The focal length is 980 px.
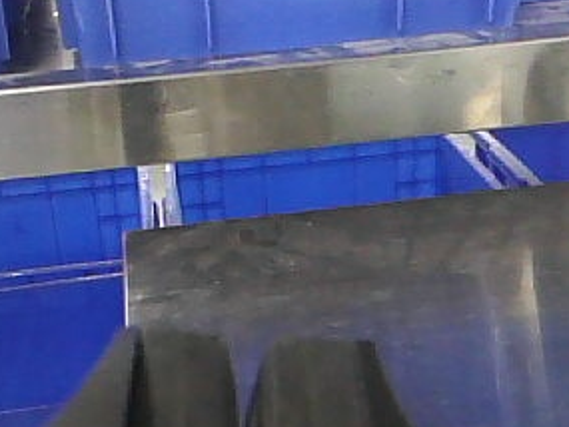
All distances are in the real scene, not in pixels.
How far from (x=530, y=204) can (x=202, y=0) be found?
25.7cm

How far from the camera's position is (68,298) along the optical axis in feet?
3.931

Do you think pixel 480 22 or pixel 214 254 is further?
pixel 480 22

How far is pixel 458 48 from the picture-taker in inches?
25.39

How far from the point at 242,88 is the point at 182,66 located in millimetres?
48

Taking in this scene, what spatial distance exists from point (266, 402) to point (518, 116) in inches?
23.41

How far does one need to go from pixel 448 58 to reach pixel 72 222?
41.45 inches

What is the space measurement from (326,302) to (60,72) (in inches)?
9.77

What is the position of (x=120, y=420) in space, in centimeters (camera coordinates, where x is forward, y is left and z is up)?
(9.3, 1.6, -2.0)

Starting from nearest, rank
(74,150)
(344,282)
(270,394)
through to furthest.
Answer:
(270,394) → (344,282) → (74,150)

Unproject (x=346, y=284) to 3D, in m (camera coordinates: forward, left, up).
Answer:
(0.579, -0.036, -0.041)

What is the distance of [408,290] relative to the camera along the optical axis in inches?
22.44

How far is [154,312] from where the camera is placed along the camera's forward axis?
56.0 cm

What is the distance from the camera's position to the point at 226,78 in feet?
2.055

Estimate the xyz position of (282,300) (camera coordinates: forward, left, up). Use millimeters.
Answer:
(565, 1, -50)

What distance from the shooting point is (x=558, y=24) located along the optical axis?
0.704 m

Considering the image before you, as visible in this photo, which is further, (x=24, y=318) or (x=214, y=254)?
(x=24, y=318)

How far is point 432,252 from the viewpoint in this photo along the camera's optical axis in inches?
23.98

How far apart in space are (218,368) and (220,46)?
0.590 meters

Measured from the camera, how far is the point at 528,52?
2.131 ft

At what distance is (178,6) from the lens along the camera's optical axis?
66.8 cm

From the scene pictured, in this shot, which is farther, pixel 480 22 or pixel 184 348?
pixel 480 22

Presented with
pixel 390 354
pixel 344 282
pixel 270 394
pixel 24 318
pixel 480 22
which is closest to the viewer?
pixel 270 394
